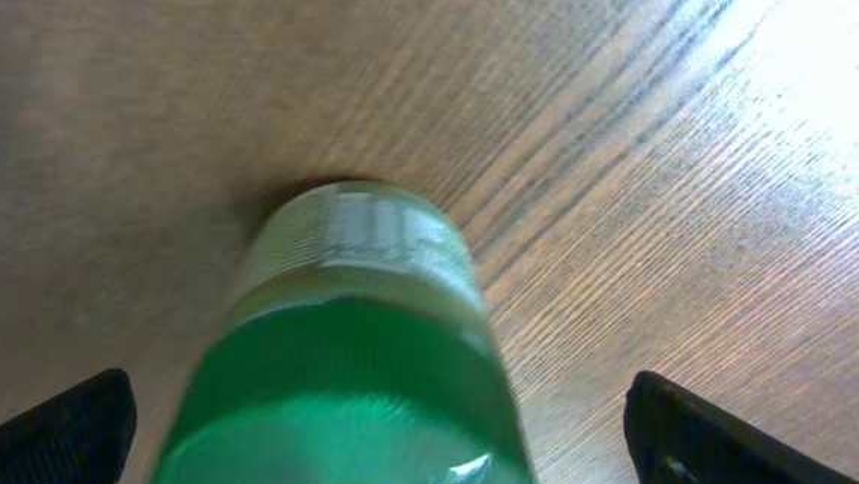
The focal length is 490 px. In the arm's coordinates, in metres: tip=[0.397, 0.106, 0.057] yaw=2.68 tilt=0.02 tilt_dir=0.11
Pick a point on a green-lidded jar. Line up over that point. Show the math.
Green-lidded jar: at (350, 399)
Where the gripper would land: (378, 248)
Error right in the picture ~ -0.002 m
Error up in the picture ~ 0.020 m (as if seen from straight overhead; perspective puts the point's pixel below the landing spot)
Picture right, in the arm's axes = (cos(yaw), sin(yaw)) = (cos(2.68), sin(2.68)) = (-0.895, 0.445)
Picture up, in the arm's axes = (-sin(yaw), cos(yaw)) = (-0.445, -0.895)
Move = error right * picture right + error up * picture up = -0.002 * (-0.895, 0.445) + 0.020 * (-0.445, -0.895) = (-0.007, -0.019) m
Goal = tip + move = (0.397, 0.106) + (-0.007, -0.019) = (0.390, 0.087) m
Distance to move = sqrt((-0.007)**2 + (-0.019)**2) = 0.02025 m
Already lined up (within 0.02 m)? 0.02025 >= 0.02, so no
